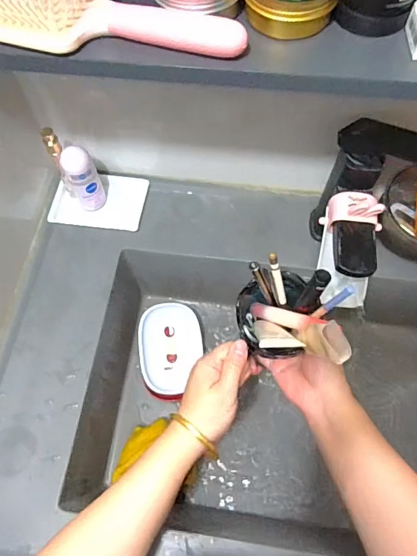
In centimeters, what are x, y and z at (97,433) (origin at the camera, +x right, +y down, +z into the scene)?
(-14.1, 19.6, 50.8)

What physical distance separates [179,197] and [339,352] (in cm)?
35.5

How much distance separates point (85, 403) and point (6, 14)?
386 millimetres

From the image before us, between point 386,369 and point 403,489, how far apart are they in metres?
0.281

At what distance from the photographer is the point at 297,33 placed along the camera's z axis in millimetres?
313

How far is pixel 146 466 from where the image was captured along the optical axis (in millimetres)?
349

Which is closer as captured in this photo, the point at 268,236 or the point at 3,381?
the point at 3,381

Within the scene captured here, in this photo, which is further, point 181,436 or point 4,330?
point 4,330

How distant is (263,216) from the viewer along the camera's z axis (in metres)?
0.568

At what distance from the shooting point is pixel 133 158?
0.600 meters

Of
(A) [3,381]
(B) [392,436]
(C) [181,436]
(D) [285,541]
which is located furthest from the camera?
(B) [392,436]

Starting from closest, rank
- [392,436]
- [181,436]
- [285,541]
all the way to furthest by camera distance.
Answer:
[181,436]
[285,541]
[392,436]

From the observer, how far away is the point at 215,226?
0.568m

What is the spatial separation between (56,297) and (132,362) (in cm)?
15.0

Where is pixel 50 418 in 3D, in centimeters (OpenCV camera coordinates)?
(-18.0, 16.0, 45.6)

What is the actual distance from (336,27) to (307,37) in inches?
0.85

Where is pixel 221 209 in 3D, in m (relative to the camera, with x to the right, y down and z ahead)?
(0.017, -0.098, 0.579)

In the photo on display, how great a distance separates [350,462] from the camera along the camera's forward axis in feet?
1.204

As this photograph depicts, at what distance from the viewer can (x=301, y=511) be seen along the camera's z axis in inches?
20.60

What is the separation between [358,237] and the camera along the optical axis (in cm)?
42.4

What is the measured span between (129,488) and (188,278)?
31.0 centimetres

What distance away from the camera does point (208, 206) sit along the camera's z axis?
0.581m

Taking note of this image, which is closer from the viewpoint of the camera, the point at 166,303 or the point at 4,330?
the point at 4,330
